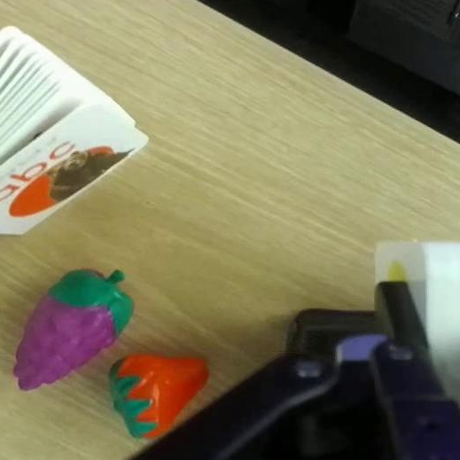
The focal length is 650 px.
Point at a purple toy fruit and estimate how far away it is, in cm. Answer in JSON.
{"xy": [68, 331], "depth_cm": 32.1}
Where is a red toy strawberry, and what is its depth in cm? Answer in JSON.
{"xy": [158, 393], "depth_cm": 32.7}
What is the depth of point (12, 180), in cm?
28.6
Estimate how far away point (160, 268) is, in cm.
36.8
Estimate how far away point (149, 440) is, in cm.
36.7
